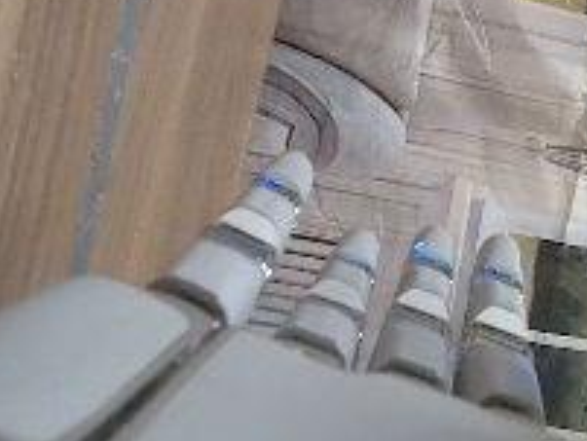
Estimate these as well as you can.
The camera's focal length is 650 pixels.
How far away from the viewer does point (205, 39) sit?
0.418m
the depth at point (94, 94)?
0.308m
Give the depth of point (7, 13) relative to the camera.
0.241m
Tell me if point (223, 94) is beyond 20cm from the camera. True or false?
True
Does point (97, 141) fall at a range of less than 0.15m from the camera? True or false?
False
